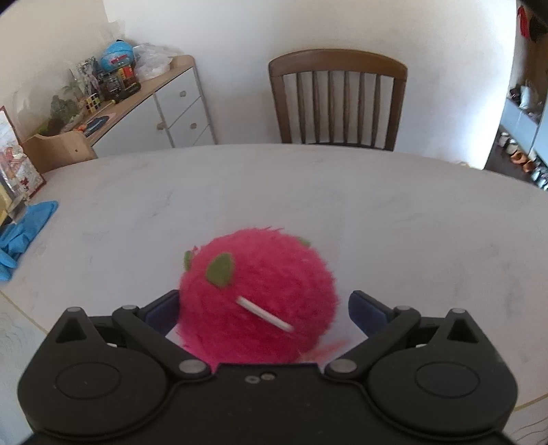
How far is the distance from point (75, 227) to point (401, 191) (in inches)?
16.22

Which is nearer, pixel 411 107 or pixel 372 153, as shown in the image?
pixel 372 153

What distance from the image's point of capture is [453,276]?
17.4cm

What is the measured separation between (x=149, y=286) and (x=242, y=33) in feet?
2.88

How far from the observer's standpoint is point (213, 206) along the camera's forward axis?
10.35 inches

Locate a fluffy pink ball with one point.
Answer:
(257, 297)

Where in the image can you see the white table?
(308,205)

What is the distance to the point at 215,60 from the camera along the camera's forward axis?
0.78 meters

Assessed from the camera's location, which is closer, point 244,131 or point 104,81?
point 104,81

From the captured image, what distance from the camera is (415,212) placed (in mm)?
223

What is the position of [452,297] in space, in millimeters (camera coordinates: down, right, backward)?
(52, 148, -163)

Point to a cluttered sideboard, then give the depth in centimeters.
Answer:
(137, 102), 54.3 centimeters

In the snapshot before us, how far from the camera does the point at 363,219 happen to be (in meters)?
0.23

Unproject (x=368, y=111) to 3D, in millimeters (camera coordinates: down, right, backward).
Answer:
(-420, 339, -764)

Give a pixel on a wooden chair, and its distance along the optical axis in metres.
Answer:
[338,61], 0.640 metres

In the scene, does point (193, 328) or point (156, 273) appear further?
point (156, 273)

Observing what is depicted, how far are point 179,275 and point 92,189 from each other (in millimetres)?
260

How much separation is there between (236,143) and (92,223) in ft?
2.86

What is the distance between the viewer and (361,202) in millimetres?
239

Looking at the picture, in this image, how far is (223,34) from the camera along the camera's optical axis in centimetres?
69.0

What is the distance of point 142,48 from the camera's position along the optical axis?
0.69 meters
